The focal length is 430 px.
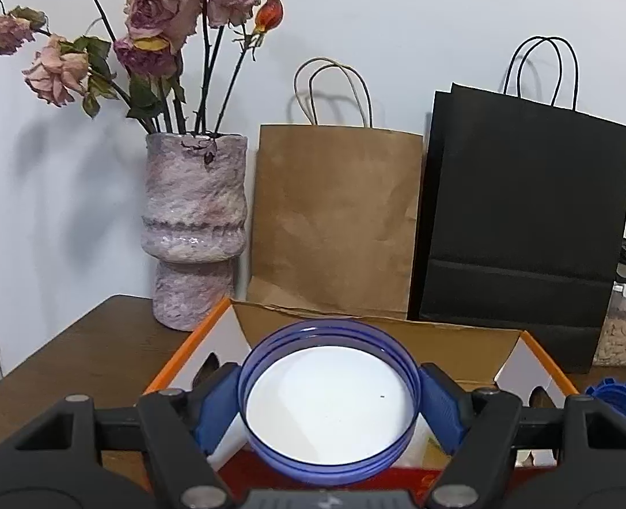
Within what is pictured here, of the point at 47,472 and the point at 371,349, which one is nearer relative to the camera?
the point at 47,472

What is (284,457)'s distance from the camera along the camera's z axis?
12.4cm

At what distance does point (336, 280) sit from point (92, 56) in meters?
0.415

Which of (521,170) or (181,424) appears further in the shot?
(521,170)

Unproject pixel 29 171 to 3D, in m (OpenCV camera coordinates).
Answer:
(-0.484, -0.143, 0.607)

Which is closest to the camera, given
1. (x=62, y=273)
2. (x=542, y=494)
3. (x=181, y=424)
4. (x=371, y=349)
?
(x=542, y=494)

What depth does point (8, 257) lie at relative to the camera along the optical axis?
0.649 m

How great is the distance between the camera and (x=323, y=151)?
0.510 meters

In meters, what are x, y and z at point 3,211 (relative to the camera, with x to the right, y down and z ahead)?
(-0.561, -0.081, 0.629)

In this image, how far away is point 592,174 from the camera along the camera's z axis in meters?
0.426

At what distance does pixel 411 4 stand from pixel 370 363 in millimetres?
527

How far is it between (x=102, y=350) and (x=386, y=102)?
46.8cm

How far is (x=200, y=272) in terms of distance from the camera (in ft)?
1.652

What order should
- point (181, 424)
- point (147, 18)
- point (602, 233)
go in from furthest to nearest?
point (602, 233) > point (147, 18) > point (181, 424)

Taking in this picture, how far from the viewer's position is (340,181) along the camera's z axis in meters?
0.508

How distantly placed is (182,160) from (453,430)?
0.421 meters

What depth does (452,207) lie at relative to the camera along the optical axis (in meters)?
0.455

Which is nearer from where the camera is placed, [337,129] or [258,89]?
[337,129]

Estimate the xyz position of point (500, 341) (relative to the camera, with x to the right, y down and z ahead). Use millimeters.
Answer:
(204, 94, 431)

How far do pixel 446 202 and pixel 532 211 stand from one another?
0.106 m

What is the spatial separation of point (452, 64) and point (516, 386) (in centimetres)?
41.1

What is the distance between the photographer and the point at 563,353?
18.56 inches

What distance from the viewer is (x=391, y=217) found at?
0.503 meters
